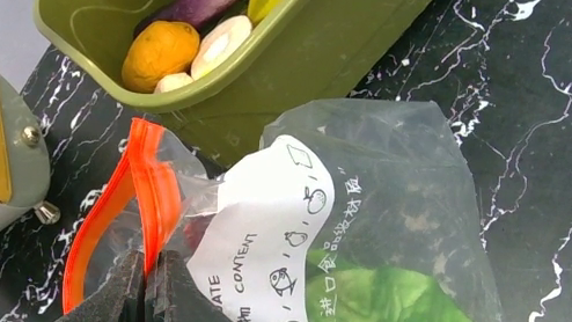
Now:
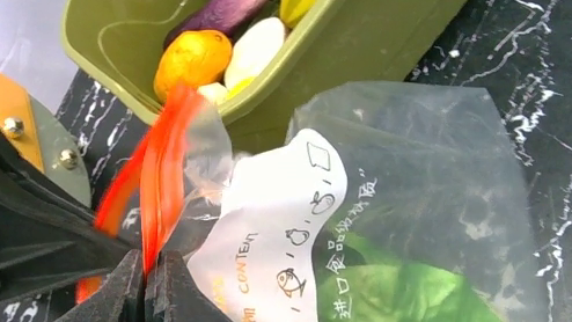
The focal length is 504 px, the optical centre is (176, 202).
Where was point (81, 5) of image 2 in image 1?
out of view
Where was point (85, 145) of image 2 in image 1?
[47, 126]
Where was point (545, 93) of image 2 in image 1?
[482, 103]
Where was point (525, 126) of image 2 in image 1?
[462, 132]
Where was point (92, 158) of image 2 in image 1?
[53, 139]
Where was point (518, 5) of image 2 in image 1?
[463, 23]
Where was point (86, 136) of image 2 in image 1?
[49, 117]
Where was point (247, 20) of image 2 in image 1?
[216, 16]
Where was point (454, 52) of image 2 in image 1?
[405, 61]
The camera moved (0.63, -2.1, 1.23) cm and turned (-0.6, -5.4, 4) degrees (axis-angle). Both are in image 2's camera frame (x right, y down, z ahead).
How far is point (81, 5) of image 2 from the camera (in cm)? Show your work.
Match in image 1: out of view, so can't triangulate
Depth by eye ≈ 47.2 cm
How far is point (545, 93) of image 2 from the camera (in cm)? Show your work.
Match in image 1: (482, 103)
Lens distortion: too large to triangulate
Depth by eye ≈ 34.7 cm
